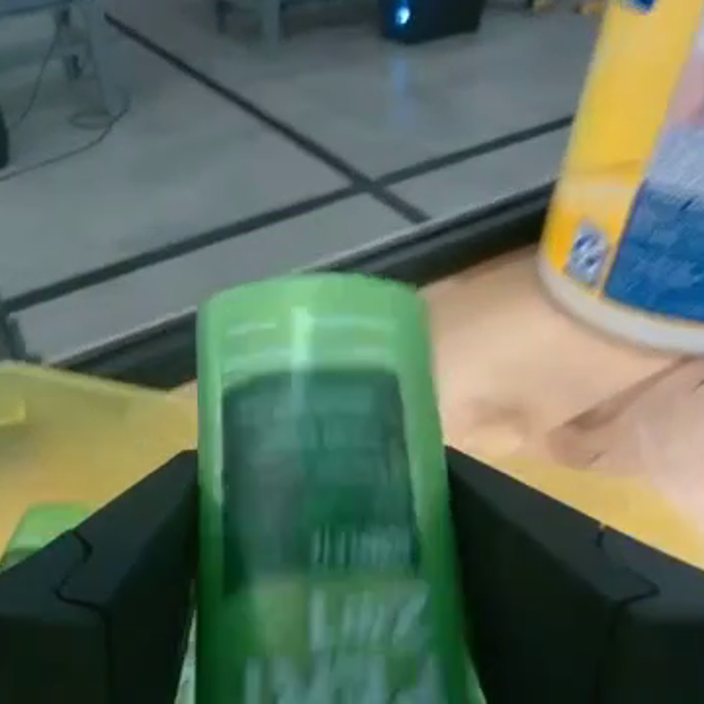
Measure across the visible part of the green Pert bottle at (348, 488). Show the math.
Physical span ≈ 3.4 cm
Edge pixels: (202, 488), (446, 488)
Span in the image = 446 - 202 = 244 px
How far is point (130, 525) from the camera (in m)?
0.075
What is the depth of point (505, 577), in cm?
7.8
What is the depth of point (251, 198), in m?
2.355
